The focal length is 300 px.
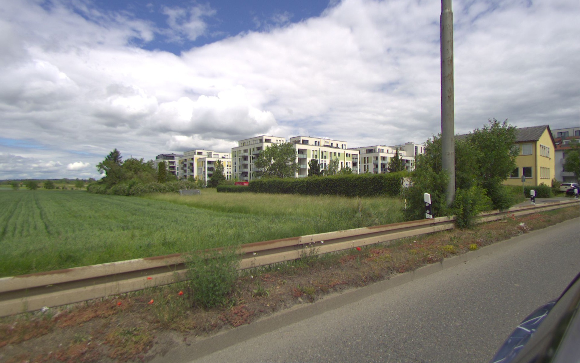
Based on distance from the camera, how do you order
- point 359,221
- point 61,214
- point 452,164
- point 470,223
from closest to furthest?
point 470,223 → point 452,164 → point 359,221 → point 61,214

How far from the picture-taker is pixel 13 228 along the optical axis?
1484 cm

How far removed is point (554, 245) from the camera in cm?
712

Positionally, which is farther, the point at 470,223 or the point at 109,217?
the point at 109,217

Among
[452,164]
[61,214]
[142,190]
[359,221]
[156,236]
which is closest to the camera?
[452,164]

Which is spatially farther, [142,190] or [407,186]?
[142,190]

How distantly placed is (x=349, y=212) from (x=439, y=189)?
8734 mm

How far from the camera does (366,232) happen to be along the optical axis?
1471 cm

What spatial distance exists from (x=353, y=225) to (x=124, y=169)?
77618mm

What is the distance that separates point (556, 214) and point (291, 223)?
10.9m

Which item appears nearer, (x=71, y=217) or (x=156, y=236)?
(x=156, y=236)

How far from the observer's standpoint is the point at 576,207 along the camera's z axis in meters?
14.5

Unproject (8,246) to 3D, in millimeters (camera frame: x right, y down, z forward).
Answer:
(-9146, 2164, 9879)

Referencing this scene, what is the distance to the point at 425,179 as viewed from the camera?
25.8ft

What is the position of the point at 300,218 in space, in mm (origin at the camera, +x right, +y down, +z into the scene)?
(810, 2150, 16685)

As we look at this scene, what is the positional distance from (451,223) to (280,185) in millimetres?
48264

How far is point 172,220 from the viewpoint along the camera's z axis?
1733 cm

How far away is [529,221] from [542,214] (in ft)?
9.10

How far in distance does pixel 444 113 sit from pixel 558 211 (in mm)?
9131

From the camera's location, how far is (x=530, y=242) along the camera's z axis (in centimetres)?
741

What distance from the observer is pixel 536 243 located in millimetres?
7334

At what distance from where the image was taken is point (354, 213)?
16.4 m

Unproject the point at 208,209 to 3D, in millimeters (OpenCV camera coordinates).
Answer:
(-6923, 2712, 26628)
